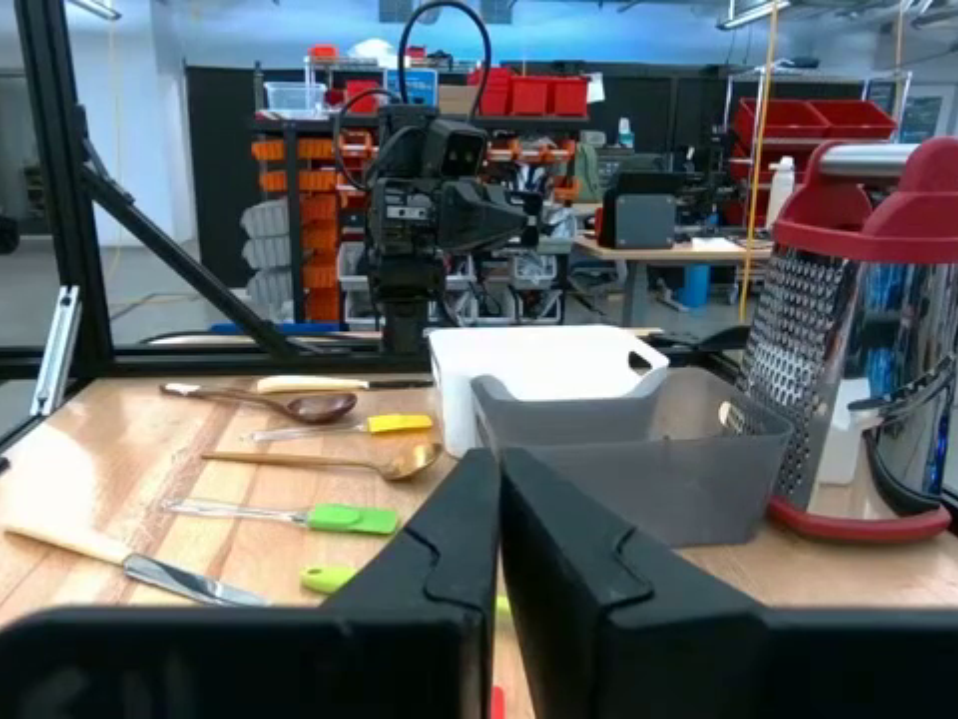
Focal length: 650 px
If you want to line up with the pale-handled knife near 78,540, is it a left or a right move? Left.
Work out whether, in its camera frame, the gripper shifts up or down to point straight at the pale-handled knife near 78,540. Down.
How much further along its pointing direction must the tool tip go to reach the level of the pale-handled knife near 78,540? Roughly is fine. Approximately 217 millimeters.
